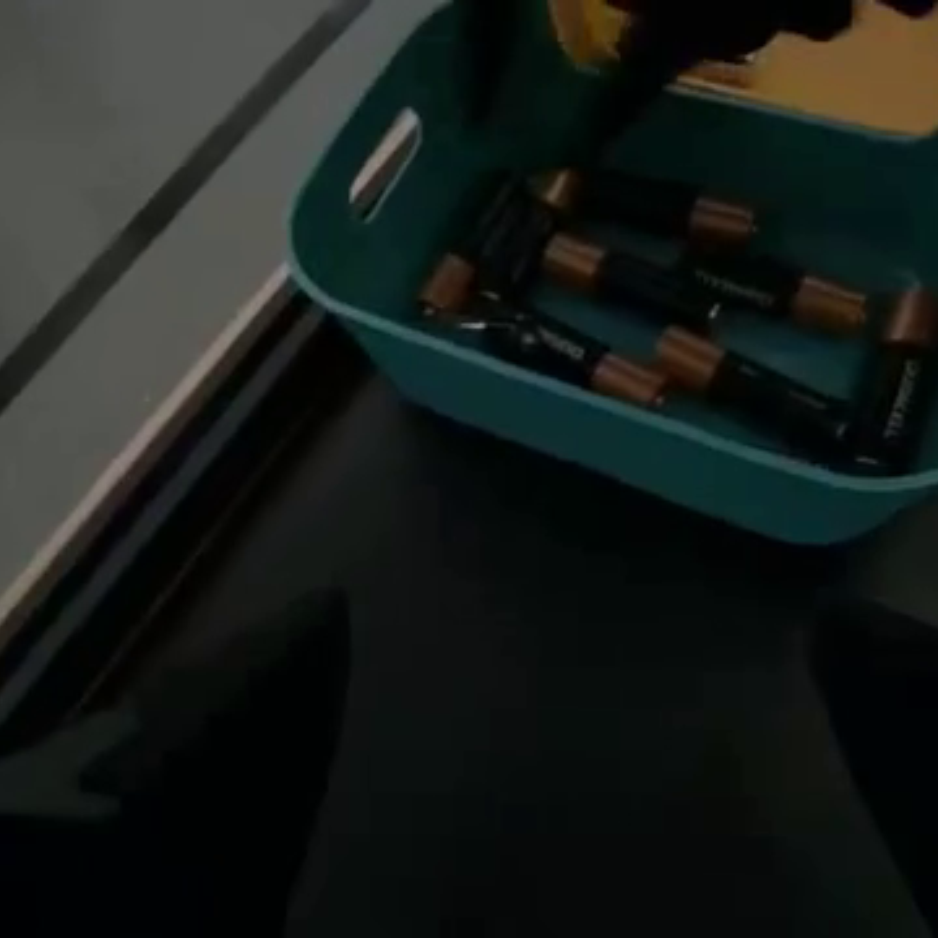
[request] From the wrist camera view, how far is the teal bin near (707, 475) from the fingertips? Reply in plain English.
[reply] The teal bin near (707, 475) sits 0.071 m from the gripper's fingertips.
